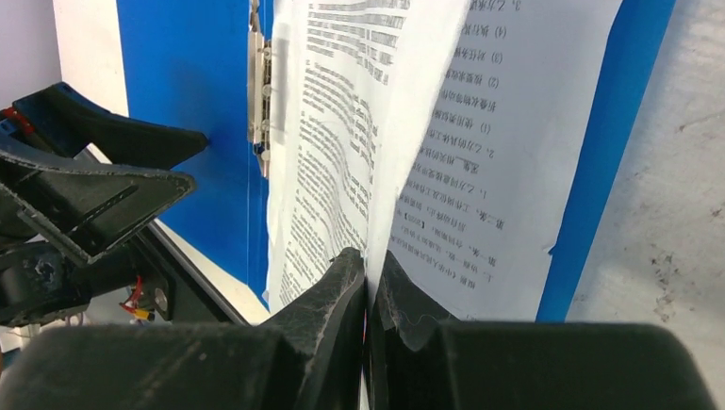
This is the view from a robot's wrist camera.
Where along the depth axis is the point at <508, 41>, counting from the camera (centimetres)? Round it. 17 cm.
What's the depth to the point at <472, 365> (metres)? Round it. 0.03 m.
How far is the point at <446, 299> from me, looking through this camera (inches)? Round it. 9 in.
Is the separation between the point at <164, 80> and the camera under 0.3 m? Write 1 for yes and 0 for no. 0
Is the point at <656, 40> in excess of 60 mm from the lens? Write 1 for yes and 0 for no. 1
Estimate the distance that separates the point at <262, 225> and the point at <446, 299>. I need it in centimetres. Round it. 17 cm.
